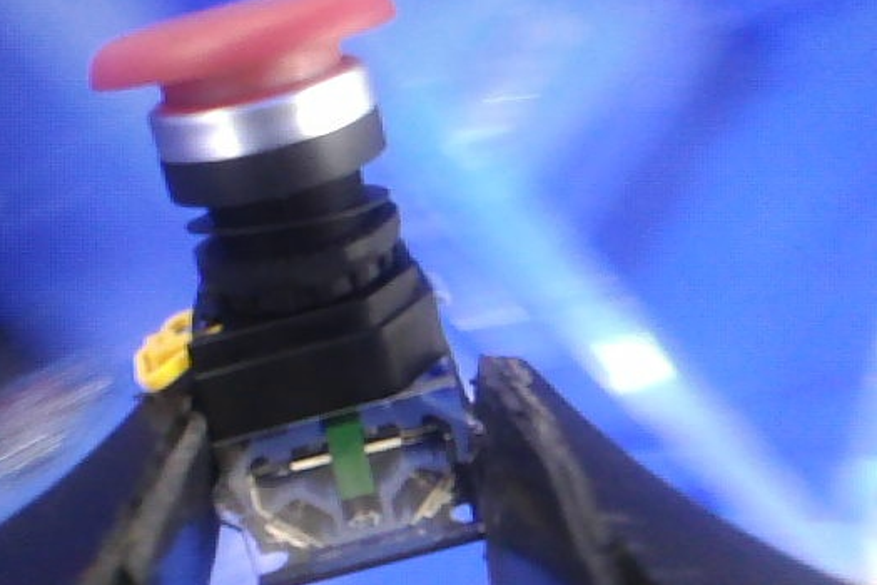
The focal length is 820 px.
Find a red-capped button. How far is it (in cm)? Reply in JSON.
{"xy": [248, 50], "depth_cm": 9.5}
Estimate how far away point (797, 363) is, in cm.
31.3
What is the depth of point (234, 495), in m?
0.105
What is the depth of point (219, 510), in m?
0.105
